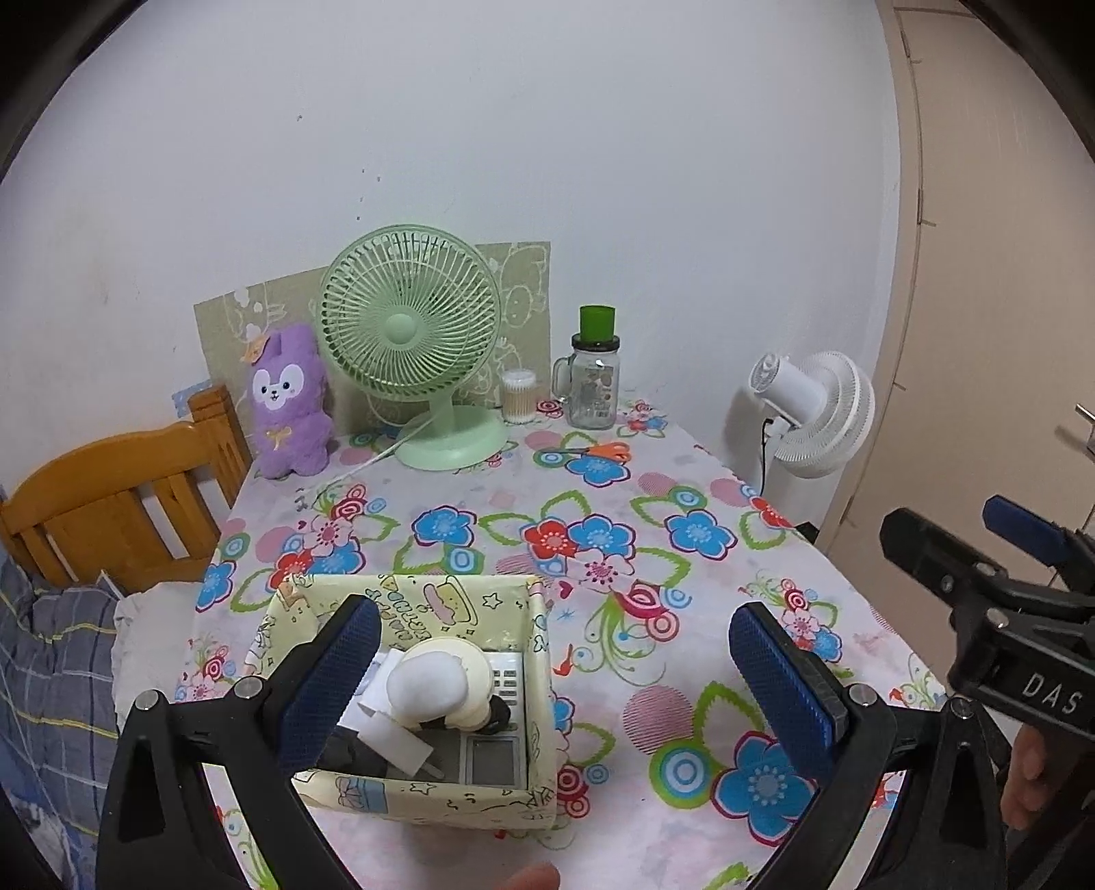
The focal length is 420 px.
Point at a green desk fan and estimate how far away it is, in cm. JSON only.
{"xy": [418, 350], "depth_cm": 42.6}
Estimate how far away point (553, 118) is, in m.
0.478
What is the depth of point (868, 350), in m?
0.970
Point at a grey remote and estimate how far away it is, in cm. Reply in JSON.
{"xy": [490, 747], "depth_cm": 23.4}
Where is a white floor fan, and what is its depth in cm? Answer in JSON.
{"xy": [815, 411], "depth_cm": 72.9}
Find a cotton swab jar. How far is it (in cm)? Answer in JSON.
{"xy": [519, 398], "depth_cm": 65.2}
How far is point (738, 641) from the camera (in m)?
0.103
